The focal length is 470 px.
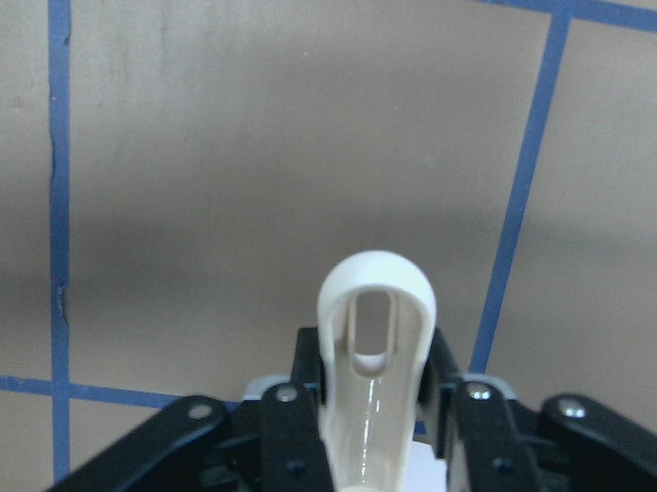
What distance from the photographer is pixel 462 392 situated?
106 mm

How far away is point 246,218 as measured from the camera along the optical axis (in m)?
0.256

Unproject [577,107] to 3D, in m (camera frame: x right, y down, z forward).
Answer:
(0.125, -0.071, 0.242)

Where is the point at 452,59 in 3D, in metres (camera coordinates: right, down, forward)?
(0.060, -0.092, 0.237)

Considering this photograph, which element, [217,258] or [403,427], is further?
[217,258]

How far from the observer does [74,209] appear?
254mm

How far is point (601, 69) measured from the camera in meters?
0.238

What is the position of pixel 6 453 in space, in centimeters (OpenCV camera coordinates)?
(-20.0, 12.8, 28.8)

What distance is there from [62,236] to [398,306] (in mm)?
204

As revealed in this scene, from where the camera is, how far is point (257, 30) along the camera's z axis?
0.233 metres

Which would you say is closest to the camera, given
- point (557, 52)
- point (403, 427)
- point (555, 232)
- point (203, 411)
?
point (203, 411)

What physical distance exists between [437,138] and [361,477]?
0.537ft

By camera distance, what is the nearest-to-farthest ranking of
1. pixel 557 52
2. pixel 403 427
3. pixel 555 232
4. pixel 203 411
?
pixel 203 411 < pixel 403 427 < pixel 557 52 < pixel 555 232

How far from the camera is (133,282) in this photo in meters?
0.264

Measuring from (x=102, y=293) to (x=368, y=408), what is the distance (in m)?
0.179

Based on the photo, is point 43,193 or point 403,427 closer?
point 403,427

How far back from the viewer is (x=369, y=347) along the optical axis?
27.7 cm

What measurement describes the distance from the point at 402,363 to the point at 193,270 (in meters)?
0.154

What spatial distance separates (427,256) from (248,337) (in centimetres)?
11.1

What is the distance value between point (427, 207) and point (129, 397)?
206 millimetres

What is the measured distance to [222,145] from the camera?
0.805ft

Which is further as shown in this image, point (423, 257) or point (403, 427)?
point (423, 257)

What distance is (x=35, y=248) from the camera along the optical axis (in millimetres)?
259
